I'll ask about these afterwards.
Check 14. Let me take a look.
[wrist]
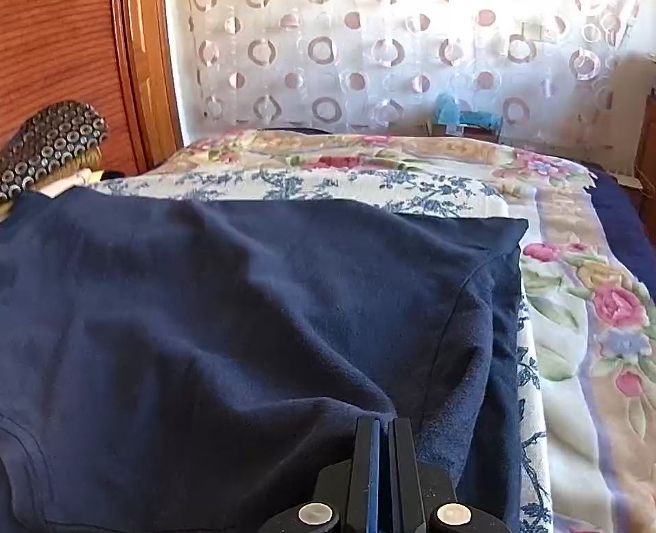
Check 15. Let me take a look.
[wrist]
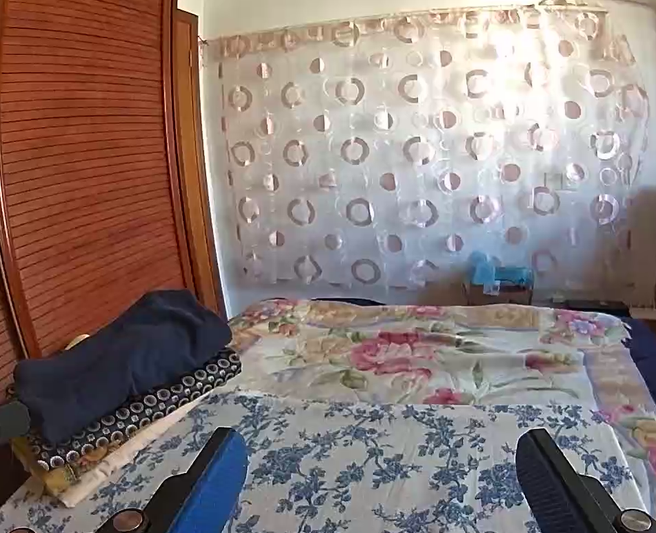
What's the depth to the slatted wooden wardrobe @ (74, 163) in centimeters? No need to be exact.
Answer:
It's 86cm away.
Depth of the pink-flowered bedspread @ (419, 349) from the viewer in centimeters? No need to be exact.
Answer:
Approximately 108cm.
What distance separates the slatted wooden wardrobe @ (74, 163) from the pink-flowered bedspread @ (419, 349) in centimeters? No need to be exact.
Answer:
Roughly 97cm.
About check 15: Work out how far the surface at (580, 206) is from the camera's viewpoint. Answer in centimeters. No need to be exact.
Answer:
The camera is 175cm from the surface at (580, 206).
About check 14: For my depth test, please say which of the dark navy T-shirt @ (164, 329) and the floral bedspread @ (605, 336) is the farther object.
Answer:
The more distant is the floral bedspread.
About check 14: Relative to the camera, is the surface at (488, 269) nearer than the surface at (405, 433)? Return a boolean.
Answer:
False
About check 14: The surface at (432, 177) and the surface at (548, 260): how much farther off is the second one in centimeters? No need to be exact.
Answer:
Close to 33cm.
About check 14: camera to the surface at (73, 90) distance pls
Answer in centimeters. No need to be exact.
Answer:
Looks like 102cm.
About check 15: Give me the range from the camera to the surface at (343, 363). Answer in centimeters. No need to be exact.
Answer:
104cm from the camera.
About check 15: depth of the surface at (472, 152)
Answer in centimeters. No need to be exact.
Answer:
I'd estimate 188cm.
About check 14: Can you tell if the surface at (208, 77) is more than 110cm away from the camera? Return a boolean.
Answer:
True
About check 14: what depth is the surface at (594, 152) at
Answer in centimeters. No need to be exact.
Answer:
Its depth is about 163cm.
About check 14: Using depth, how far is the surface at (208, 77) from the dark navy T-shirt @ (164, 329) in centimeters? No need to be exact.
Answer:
About 221cm.
